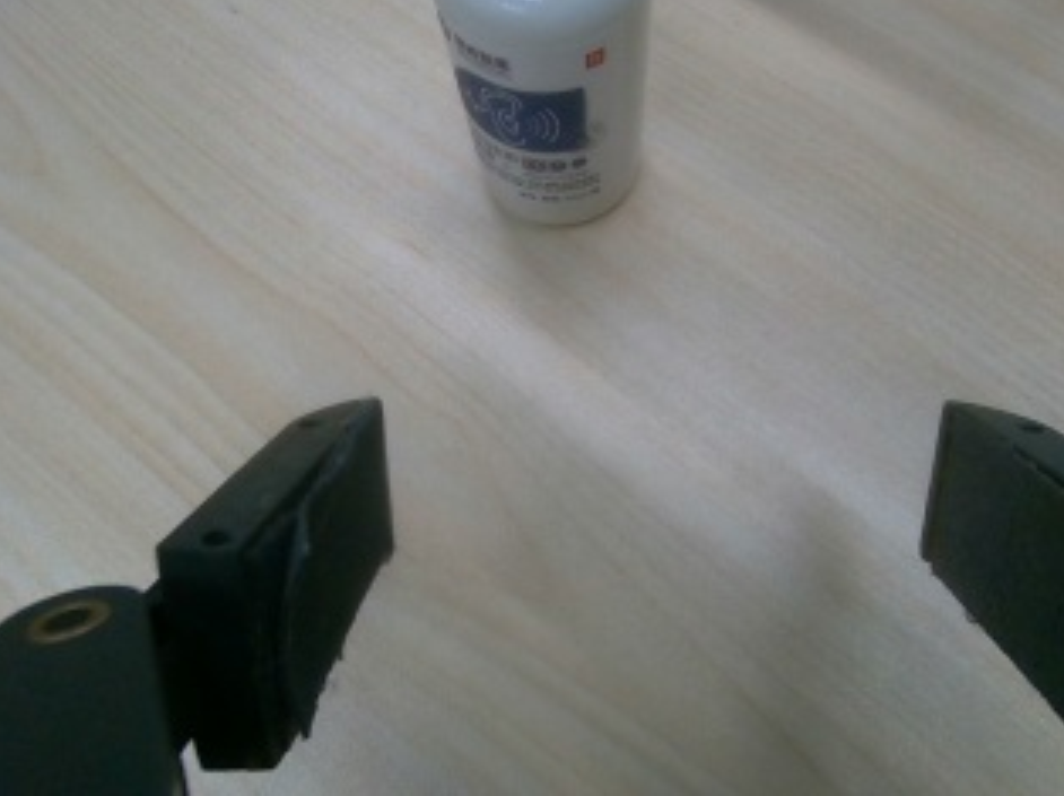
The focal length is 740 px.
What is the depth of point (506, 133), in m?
0.113
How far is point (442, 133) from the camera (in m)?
0.146
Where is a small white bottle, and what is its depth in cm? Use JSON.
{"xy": [547, 42], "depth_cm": 9.4}
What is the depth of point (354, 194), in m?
0.143
